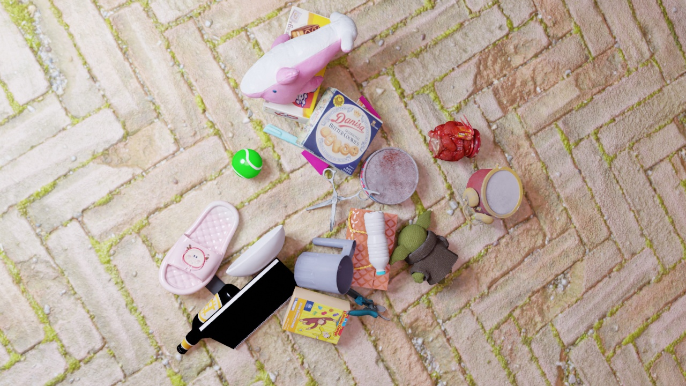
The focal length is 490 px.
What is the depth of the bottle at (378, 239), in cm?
106.2
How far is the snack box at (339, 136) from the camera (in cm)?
107.6
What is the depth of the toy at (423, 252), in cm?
112.3
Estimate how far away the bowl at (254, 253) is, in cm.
102.4
